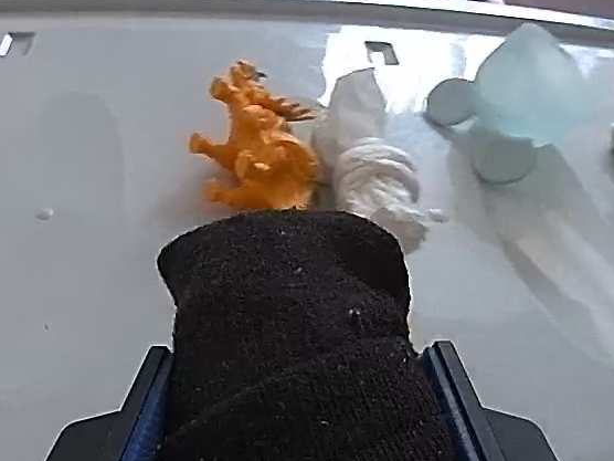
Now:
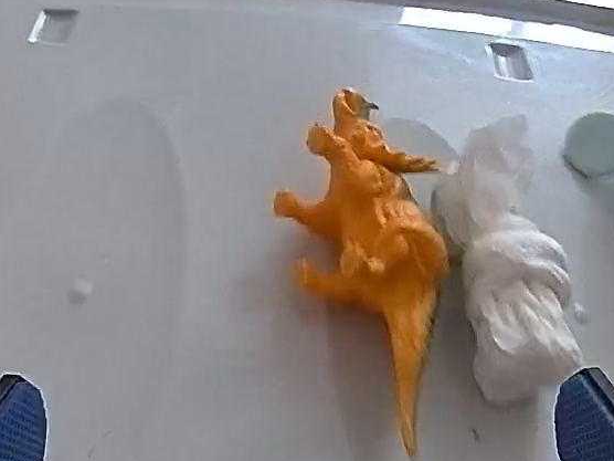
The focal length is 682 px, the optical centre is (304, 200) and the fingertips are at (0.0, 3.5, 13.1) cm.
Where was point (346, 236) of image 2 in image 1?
[239, 152]
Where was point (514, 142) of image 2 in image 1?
[368, 87]
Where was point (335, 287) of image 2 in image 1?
[235, 196]
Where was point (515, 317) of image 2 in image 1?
[370, 198]
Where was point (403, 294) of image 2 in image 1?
[285, 190]
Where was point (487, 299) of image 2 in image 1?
[350, 191]
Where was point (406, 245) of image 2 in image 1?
[285, 154]
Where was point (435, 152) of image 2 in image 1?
[311, 104]
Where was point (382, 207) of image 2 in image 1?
[267, 135]
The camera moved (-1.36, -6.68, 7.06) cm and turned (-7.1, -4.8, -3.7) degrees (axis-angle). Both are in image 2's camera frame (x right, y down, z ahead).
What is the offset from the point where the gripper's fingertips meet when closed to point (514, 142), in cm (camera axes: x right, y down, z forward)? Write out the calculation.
Same point in image 1: (368, 87)
Lens distortion: small
Without the rotation = (368, 87) rotated by (7.1, 4.8, 3.7) degrees = (439, 2)
Disparity in y = 2 - 142 = -140 px
Pixels from centre = 2 - 200 = -198 px
Depth = (focal length · move down - pixels from centre · move ahead) / disparity = (682 · (-6.68) - (-198) · 7.06) / (-140) = (-4555.76 - (-1397.88)) / (-140) = -3157.88 / (-140) = 22.6 cm
Right of the camera ≈ 7.2 cm
Down from the camera ≈ -2.0 cm
From the fingertips = (right, down, depth) - fingertips = (7.2, -2.0, 22.6) - (0.0, 3.5, 13.1) = (7.2, -5.5, 9.5) cm
Would the fingertips close on that exact spot? no
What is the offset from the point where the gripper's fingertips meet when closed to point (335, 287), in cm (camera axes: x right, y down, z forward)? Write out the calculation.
Same point in image 1: (235, 196)
Lens distortion: small
Without the rotation = (235, 196) rotated by (7.1, 4.8, 3.7) degrees = (295, 109)
Disparity in y = 109 - 287 = -178 px
Pixels from centre = 109 - 200 = -91 px
Depth = (focal length · move down - pixels from centre · move ahead) / disparity = (682 · (-6.68) - (-91) · 7.06) / (-178) = (-4555.76 - (-642.46)) / (-178) = -3913.3 / (-178) = 22.0 cm
Right of the camera = (x - centre x) · depth / focal length = (335 - 304) · 22.0 / 682 = 1.0 cm
Down from the camera = (y - centre y) · depth / focal length = (287 - 200) · 22.0 / 682 = 2.8 cm
From the fingertips = (right, down, depth) - fingertips = (1.0, 2.8, 22.0) - (0.0, 3.5, 13.1) = (1.0, -0.7, 8.9) cm
Would the fingertips close on that exact spot? no
